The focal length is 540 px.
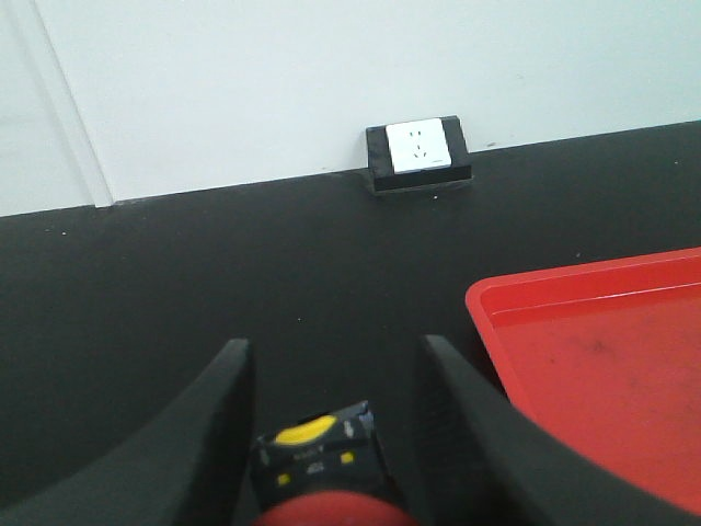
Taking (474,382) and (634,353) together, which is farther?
(634,353)

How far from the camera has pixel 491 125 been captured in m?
0.870

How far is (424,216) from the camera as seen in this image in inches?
29.16

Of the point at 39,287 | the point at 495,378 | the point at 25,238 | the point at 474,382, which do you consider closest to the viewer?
the point at 474,382

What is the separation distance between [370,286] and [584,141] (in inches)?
18.85

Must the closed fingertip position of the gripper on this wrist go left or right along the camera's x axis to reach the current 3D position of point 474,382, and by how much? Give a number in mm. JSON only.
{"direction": "right", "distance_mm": 24}

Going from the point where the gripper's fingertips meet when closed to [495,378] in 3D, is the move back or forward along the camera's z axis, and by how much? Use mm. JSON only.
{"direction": "forward", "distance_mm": 370}

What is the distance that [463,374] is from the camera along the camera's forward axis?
0.101 m

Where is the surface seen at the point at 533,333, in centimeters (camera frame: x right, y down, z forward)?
(18.9, 9.3, 52.7)

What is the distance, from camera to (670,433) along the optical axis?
0.422 m

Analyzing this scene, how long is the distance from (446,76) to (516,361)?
0.479 m

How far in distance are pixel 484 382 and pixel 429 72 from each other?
777mm

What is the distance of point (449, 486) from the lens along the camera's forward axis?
95 mm

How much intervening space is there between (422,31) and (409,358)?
1.606ft

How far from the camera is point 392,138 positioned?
2.706 feet

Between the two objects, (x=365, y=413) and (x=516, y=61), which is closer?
(x=365, y=413)

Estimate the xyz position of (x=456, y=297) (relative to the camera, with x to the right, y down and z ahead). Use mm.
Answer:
(127, 65, 589)

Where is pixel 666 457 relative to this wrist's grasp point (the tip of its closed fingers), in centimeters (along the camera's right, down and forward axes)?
(24.3, 13.4, 28.6)

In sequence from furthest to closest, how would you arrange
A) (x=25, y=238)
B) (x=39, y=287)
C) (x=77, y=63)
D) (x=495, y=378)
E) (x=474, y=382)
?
(x=25, y=238)
(x=77, y=63)
(x=39, y=287)
(x=495, y=378)
(x=474, y=382)

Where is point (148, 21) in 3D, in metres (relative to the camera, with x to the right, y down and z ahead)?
(-0.261, -0.296, 0.748)

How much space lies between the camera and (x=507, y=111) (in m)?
0.859

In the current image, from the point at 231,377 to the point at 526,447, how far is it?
0.049m

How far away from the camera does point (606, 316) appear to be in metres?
0.537

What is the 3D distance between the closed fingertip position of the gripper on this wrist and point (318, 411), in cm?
38.4

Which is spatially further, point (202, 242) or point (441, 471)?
point (202, 242)

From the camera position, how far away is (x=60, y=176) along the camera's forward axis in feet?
2.826

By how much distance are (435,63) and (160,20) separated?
394mm
